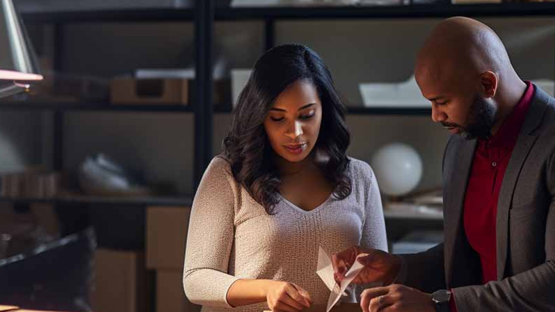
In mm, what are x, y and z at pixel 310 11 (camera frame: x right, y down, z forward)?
(129, -565, 3554)

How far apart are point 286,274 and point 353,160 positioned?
14.8 inches

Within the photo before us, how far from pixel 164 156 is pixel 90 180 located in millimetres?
419

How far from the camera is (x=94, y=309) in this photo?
378cm

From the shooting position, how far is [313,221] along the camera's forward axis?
7.11ft

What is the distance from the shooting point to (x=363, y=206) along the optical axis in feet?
7.37

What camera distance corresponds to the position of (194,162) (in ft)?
12.0

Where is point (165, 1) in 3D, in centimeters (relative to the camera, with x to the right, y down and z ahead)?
(-46, -64, 377)

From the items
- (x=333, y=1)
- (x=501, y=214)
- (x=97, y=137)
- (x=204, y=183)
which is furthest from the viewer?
(x=97, y=137)

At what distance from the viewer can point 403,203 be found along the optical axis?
358cm

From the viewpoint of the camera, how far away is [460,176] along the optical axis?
6.57 feet

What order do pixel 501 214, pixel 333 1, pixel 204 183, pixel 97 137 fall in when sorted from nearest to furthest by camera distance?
pixel 501 214, pixel 204 183, pixel 333 1, pixel 97 137

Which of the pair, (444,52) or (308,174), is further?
(308,174)

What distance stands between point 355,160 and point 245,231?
36 cm

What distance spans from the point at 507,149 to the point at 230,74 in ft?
7.02

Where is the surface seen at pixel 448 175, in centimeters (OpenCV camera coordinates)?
(39, 4, 205)

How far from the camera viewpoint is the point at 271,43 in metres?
4.03

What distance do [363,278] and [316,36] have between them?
87.8 inches

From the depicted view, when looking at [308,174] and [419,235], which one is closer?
[308,174]

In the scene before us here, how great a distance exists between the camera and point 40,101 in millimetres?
3879

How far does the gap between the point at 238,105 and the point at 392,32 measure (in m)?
1.86

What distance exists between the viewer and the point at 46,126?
14.3 ft

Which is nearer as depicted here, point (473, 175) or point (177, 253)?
point (473, 175)
